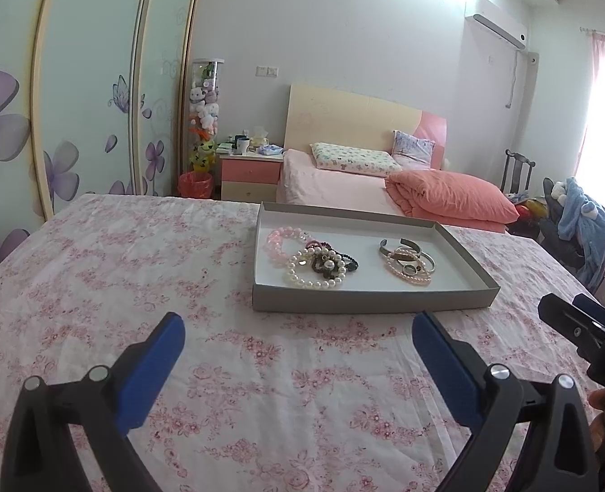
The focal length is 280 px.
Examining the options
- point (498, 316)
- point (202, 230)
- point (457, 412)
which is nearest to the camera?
point (457, 412)

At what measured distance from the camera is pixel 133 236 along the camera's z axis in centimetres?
35.6

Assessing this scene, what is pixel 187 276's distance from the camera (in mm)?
306

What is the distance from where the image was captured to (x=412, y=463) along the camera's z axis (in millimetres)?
150

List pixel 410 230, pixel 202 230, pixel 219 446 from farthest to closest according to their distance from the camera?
1. pixel 410 230
2. pixel 202 230
3. pixel 219 446

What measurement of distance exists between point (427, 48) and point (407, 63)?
298mm

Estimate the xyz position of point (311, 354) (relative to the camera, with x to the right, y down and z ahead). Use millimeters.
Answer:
(8, 99, 240)

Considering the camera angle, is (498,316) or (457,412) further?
(498,316)

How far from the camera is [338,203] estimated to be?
140.7 centimetres

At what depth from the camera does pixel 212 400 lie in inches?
7.22

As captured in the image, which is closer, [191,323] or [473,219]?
[191,323]

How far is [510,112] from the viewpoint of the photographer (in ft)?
7.226

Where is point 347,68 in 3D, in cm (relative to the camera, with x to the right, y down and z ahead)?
(37.8, -146.1, 193.5)

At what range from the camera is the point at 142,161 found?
1.400m

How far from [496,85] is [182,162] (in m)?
3.262

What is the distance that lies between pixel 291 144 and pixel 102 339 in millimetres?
2159

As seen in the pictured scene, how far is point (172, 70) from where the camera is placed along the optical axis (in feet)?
5.062

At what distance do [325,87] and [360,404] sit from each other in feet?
7.571

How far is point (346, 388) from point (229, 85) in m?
2.296

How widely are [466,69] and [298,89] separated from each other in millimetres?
1713

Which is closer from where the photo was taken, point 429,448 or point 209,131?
point 429,448

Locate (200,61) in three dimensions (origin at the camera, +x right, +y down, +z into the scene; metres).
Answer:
(-0.783, -1.412, 1.673)

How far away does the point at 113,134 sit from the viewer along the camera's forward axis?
104.5cm
